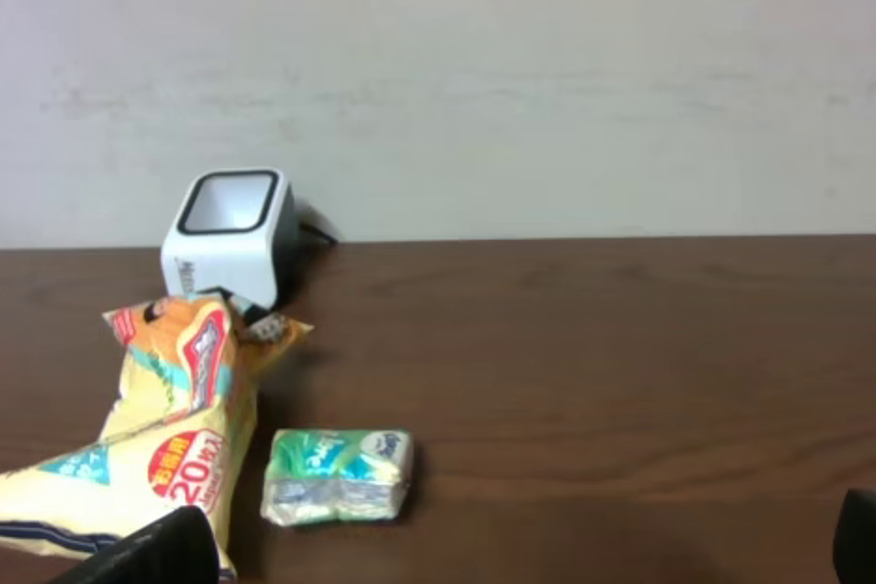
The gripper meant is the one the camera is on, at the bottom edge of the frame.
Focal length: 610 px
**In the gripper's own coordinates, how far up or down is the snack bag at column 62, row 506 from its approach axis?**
Down by 10.3 centimetres.

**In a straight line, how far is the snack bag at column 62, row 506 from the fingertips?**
Approx. 25.6 centimetres.

